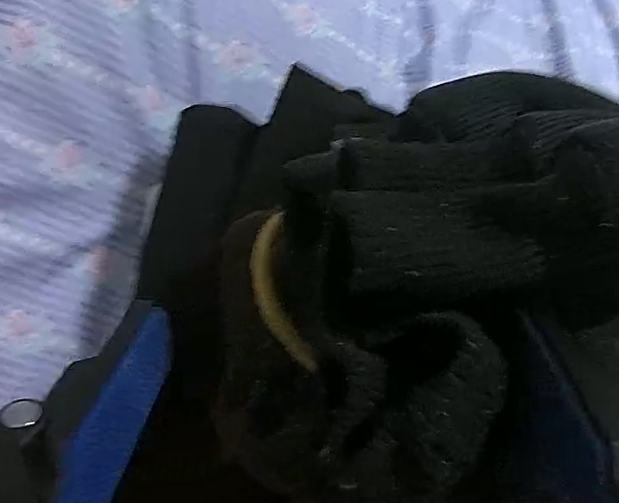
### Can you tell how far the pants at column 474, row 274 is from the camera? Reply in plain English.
The pants at column 474, row 274 sits 101 millimeters from the camera.

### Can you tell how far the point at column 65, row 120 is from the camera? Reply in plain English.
The point at column 65, row 120 sits 271 millimeters from the camera.

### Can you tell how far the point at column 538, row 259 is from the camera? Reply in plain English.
The point at column 538, row 259 sits 102 millimeters from the camera.

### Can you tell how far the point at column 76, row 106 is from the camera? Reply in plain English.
The point at column 76, row 106 sits 273 millimeters from the camera.

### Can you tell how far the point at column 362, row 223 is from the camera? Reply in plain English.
The point at column 362, row 223 sits 104 millimeters from the camera.

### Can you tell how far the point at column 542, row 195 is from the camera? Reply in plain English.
The point at column 542, row 195 sits 102 millimeters from the camera.

